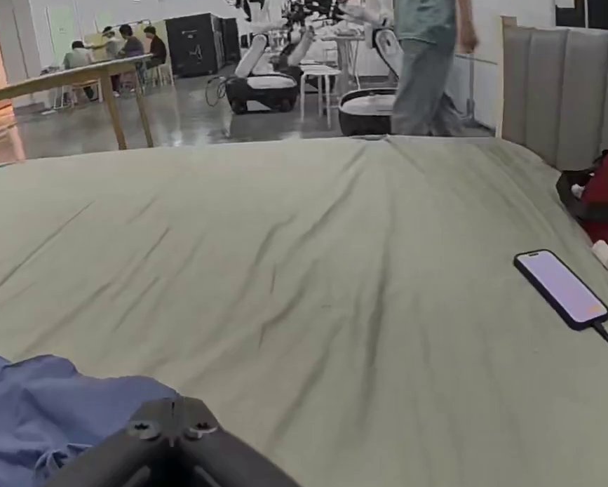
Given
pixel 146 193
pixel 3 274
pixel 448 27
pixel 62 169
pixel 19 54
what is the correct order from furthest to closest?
pixel 19 54
pixel 448 27
pixel 62 169
pixel 146 193
pixel 3 274

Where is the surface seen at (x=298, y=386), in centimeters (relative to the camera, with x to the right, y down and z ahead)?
(0.0, 13.6, 37.2)

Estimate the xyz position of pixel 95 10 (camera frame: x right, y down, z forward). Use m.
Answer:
(-3.959, -4.903, 6.471)

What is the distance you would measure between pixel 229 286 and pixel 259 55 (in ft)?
12.08

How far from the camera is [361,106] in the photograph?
251.6cm

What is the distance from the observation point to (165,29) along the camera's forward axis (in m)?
6.94

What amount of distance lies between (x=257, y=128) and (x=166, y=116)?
1586 millimetres

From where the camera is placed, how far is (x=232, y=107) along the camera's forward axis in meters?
3.79

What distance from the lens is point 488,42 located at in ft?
9.08

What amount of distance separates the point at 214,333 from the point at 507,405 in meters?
0.32

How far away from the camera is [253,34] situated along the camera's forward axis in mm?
3542

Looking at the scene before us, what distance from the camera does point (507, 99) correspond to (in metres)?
1.11

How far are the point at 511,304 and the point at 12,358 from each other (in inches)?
24.25

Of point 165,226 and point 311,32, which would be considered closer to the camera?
point 165,226

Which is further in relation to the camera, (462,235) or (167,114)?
(167,114)

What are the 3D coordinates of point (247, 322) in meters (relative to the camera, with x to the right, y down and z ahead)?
(-0.063, 0.091, 0.451)

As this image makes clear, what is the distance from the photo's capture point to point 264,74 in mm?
3753

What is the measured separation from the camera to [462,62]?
10.560ft

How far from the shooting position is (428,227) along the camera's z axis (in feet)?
2.18

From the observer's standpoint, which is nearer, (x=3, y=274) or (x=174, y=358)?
(x=174, y=358)

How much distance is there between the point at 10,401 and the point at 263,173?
28.61 inches

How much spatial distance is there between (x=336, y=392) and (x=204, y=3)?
8609mm

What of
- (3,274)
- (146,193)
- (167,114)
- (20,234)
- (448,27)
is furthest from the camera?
(167,114)
